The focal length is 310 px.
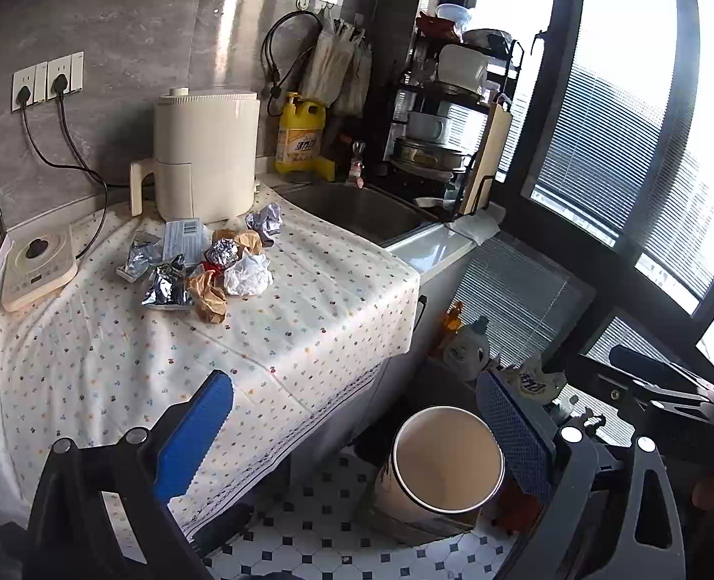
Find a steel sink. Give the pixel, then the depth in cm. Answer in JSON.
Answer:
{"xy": [358, 211], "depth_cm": 89.1}

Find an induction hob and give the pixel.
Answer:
[38, 271]

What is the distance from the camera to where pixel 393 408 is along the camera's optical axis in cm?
131.6

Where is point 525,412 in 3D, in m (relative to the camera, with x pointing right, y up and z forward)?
(0.054, -0.039, 0.082)

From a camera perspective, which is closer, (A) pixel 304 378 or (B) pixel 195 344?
(B) pixel 195 344

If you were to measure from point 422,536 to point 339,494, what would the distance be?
0.376 meters

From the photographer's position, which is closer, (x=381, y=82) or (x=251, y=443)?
(x=251, y=443)

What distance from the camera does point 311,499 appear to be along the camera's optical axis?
3.114 ft

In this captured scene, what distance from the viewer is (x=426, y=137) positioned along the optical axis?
0.795 m

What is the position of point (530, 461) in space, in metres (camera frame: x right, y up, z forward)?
(0.052, -0.052, 0.071)

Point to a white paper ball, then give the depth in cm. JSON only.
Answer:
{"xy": [249, 275], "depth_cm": 40.5}

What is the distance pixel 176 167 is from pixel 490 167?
735 mm

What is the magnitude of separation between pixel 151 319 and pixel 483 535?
1.370 meters

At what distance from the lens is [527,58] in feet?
1.964

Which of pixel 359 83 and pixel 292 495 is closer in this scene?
pixel 359 83

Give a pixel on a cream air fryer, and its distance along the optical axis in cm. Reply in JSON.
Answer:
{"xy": [205, 156], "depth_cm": 45.1}

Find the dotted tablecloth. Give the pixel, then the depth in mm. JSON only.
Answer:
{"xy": [303, 326], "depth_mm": 391}

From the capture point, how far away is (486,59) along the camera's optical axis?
0.564 metres

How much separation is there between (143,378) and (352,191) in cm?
74.7

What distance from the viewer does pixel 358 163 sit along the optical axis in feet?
2.430

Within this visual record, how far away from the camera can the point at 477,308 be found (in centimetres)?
106.6

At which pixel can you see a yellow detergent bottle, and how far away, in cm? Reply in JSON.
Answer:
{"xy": [300, 135], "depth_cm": 77.4}

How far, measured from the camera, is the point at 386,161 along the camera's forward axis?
2.947 feet
